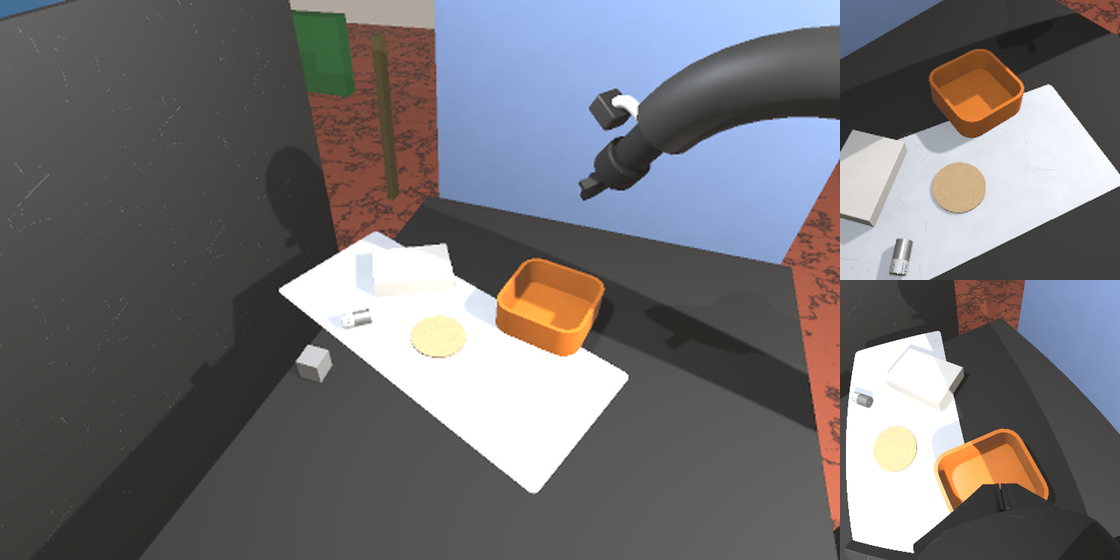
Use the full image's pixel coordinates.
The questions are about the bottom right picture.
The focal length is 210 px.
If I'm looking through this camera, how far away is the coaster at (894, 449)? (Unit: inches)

about 15.4 inches

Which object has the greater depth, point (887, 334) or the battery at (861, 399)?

point (887, 334)

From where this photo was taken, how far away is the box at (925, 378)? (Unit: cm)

about 42.5 centimetres

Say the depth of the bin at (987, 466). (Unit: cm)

about 37.8 centimetres

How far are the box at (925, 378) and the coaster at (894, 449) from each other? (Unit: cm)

about 15.9 centimetres

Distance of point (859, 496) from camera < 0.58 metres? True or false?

true

